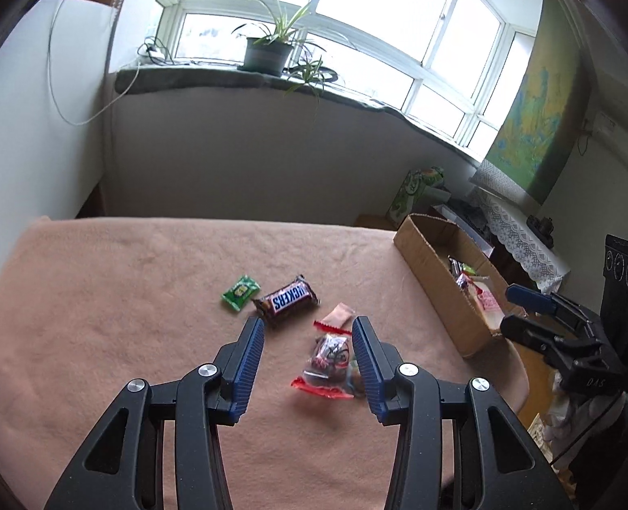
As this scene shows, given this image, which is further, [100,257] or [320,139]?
[320,139]

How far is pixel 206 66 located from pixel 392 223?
93.0 cm

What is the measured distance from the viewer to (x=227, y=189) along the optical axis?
2.468 feet

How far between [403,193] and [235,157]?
68.9cm

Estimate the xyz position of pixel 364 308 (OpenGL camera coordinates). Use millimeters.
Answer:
(65, -68, -310)

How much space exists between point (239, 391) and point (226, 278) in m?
0.21

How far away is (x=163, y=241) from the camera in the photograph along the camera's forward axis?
277mm

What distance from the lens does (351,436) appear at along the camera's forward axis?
0.18 m

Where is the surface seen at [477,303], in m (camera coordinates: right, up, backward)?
(0.260, -0.075, -0.328)

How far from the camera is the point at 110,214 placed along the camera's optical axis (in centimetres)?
62.8

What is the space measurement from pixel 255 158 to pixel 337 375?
678 millimetres

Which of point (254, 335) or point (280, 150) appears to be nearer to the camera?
point (254, 335)

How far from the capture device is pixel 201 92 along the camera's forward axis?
0.51 metres

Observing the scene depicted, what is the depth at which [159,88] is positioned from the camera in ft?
1.48

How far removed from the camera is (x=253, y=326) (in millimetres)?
107

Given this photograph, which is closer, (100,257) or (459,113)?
(100,257)

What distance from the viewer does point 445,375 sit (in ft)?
0.85
